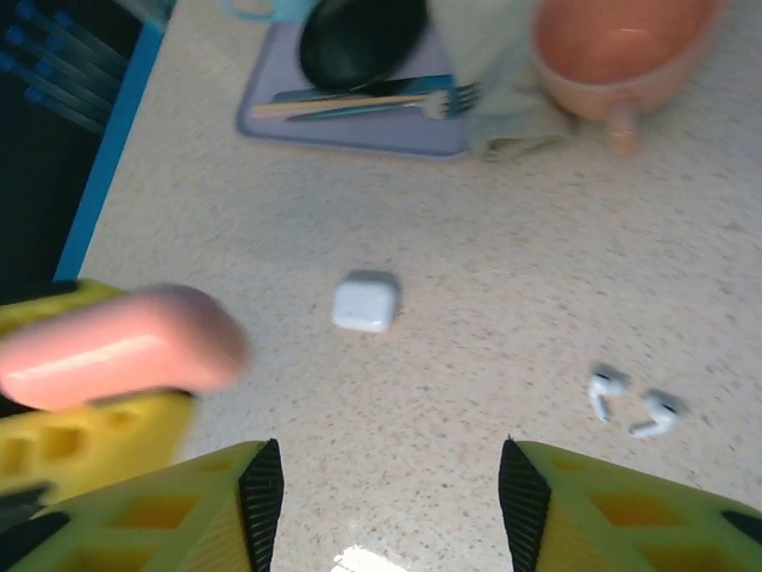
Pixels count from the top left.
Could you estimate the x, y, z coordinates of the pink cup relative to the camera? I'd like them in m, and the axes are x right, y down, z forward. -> (0.183, -0.187, 0.357)
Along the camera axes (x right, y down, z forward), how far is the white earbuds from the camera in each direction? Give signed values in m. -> (0.149, 0.068, 0.313)
